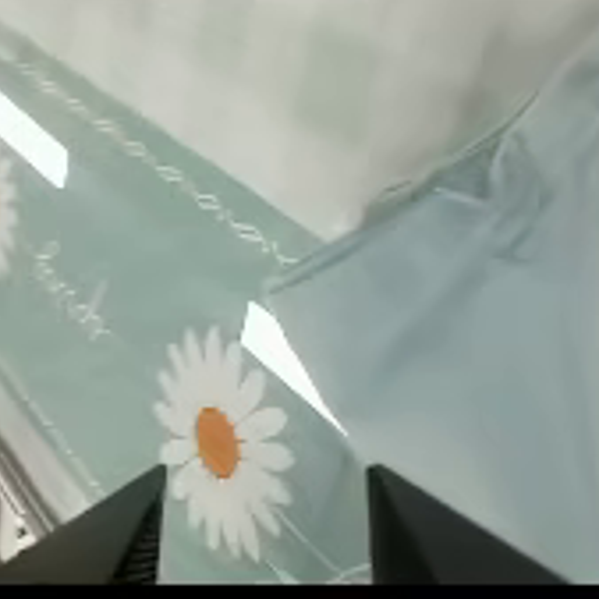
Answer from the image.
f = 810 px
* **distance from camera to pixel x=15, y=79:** 598 millimetres
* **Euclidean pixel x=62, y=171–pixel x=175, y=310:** 163 millimetres
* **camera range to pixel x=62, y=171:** 558 millimetres
